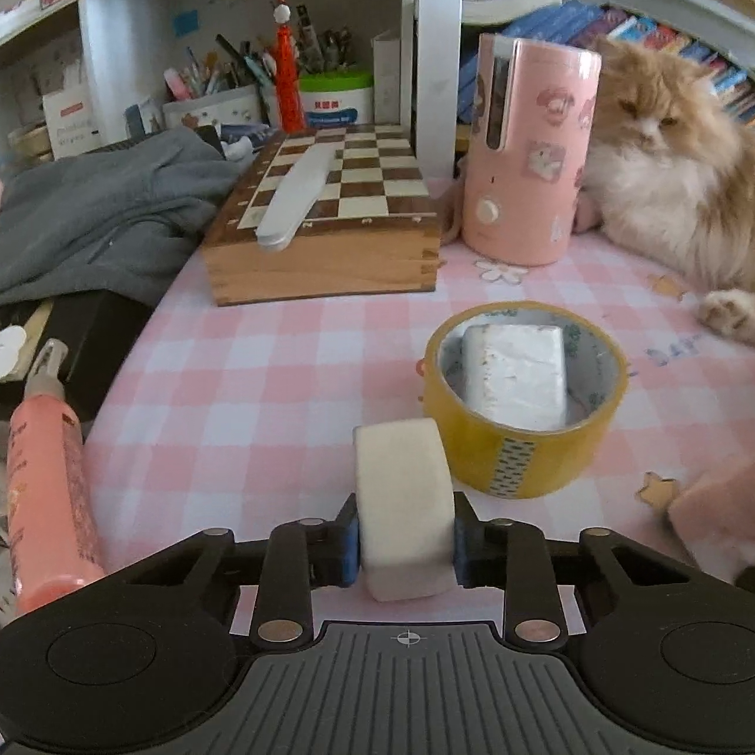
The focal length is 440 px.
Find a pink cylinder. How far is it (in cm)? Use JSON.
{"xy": [526, 154], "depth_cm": 24.2}
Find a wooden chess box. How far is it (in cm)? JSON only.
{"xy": [327, 227], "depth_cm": 24.3}
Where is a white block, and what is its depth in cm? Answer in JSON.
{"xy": [404, 508], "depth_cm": 12.4}
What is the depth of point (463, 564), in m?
0.098
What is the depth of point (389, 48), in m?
0.365
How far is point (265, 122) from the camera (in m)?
0.513
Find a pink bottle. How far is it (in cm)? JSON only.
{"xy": [46, 484], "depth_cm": 13.2}
